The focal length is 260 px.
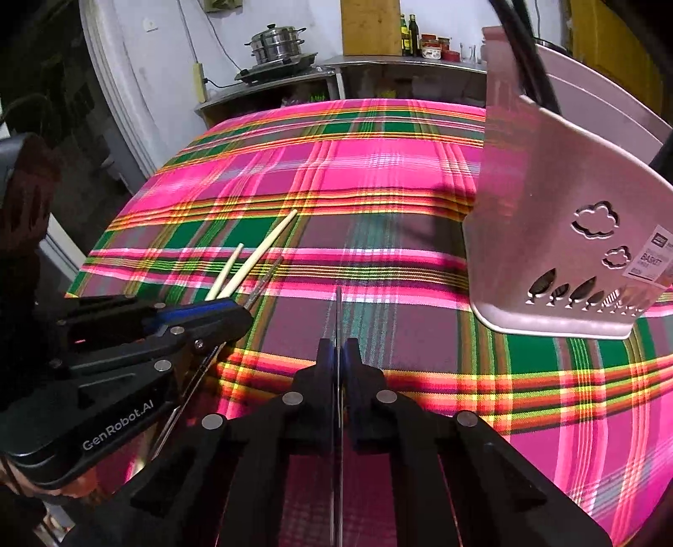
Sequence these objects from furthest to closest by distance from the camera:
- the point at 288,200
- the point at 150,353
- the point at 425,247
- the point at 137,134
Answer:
the point at 137,134 → the point at 288,200 → the point at 425,247 → the point at 150,353

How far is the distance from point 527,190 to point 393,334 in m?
0.093

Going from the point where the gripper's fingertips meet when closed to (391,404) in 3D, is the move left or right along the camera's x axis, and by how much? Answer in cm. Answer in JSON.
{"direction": "right", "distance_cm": 1.7}

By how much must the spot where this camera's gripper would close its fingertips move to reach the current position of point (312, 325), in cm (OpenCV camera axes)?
(-1.4, -1.3, 1.1)

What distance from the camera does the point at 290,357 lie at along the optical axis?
0.430ft

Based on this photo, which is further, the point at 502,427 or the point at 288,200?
the point at 288,200

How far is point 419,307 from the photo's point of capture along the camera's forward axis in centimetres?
13.5

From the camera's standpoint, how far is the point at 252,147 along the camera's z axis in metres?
0.314

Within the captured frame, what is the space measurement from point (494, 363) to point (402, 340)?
0.051 metres

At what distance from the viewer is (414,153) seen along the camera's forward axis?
23.2 cm

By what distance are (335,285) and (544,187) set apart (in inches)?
4.76

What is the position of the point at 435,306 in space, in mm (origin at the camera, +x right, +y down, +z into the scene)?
(55, 13, 134)

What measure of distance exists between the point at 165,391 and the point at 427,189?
217 millimetres

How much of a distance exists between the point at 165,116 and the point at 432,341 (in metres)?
1.365

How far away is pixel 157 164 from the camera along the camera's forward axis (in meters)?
0.939

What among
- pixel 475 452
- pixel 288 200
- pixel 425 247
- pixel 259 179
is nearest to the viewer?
pixel 475 452

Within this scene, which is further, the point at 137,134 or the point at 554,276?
the point at 137,134

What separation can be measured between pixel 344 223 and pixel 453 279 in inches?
3.39

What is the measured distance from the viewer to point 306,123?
1.108ft

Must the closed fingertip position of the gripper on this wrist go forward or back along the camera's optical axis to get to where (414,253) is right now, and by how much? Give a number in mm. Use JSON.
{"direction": "forward", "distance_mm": 28}

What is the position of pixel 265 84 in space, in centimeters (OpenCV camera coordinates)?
(-30.7, -87.7, 86.5)

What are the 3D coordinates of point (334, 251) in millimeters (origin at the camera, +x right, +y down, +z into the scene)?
(-1, -20, 169)

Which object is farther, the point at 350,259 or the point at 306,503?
the point at 350,259

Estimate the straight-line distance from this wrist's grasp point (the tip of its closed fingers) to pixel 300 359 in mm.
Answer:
19

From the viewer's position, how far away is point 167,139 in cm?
90.3

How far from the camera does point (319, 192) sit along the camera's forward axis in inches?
8.40

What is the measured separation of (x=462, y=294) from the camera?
0.136 metres
